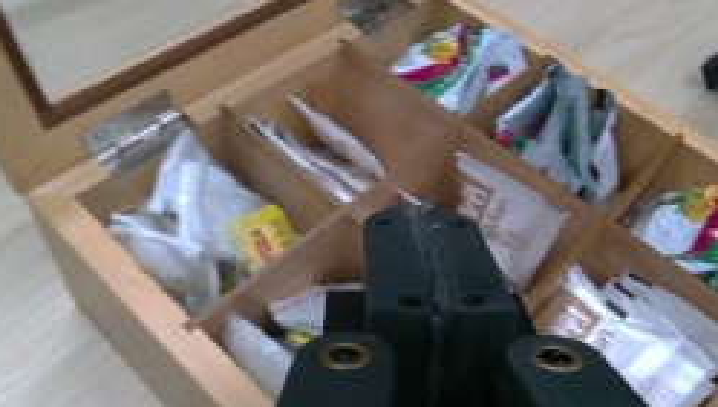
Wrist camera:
How far off is the spot at pixel (252, 304) from whoever took this picture? Round it.
=> I'd say 0.21 m.
what depth is the spot at pixel (318, 73) at
Round it.
=> It's roughly 0.29 m from the lens.
depth of the spot at pixel (76, 157)
Round it.
=> 0.23 m from the camera.
Q: distance between the spot at pixel (318, 73) and the spot at pixel (93, 405)? Round it.
=> Best guess: 0.17 m.
Is it the spot at pixel (211, 342) or the spot at pixel (670, 264) that's farther from the camera?
=> The more distant is the spot at pixel (670, 264).
